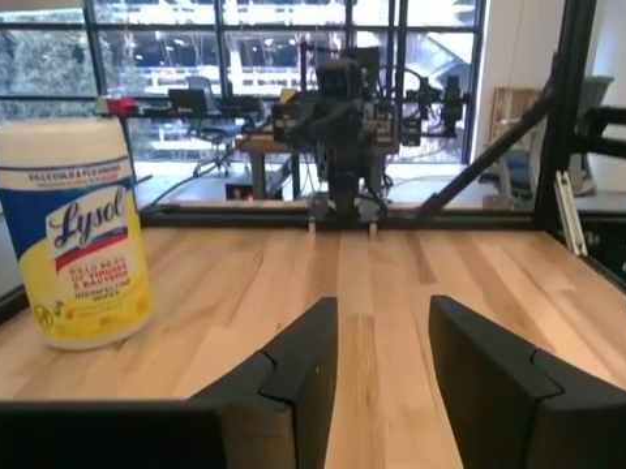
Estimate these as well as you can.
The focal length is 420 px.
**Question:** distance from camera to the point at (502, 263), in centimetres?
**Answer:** 59.5 cm.

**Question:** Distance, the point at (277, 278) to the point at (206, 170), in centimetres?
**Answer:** 419.3 cm.

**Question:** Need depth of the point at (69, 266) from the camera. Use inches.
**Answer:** 15.7 in.

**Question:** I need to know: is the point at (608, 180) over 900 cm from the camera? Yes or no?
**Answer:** No.

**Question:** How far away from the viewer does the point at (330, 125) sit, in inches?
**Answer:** 21.3 in.

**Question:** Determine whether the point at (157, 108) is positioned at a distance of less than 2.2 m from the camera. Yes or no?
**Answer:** No.

